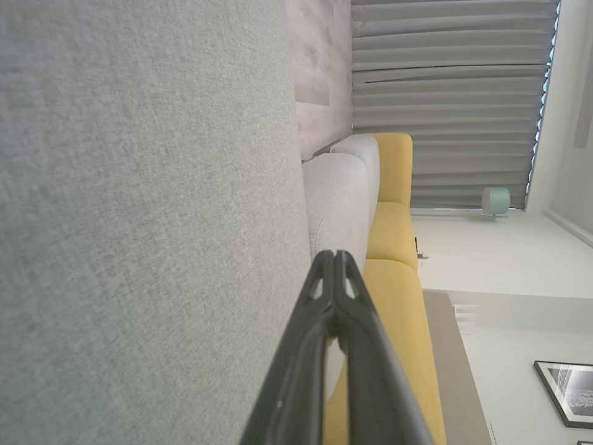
Using depth, how far is the spot at x=387, y=60 from the spot at x=511, y=361 (cm)? Round it. Tell me briefly.
Answer:
Close to 303 cm.
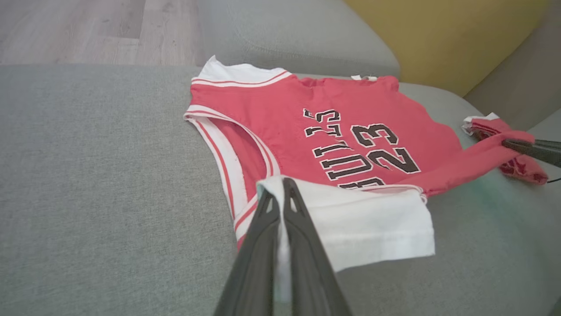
Using depth, how far is the spot at x=485, y=231 from the spot at x=403, y=283 (cm)? Round it. Tell me briefly.
Answer:
Close to 18 cm.
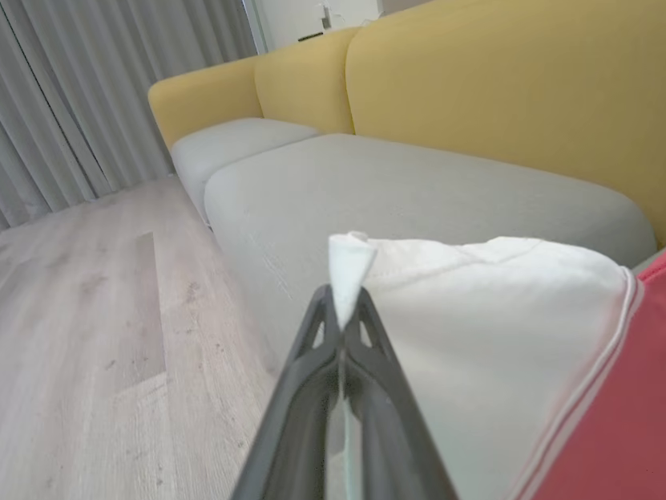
Using depth, how far is the spot at x=75, y=264 from the spot at x=14, y=54 (cm)? Round it. Tell me briefly.
Answer:
Close to 178 cm.
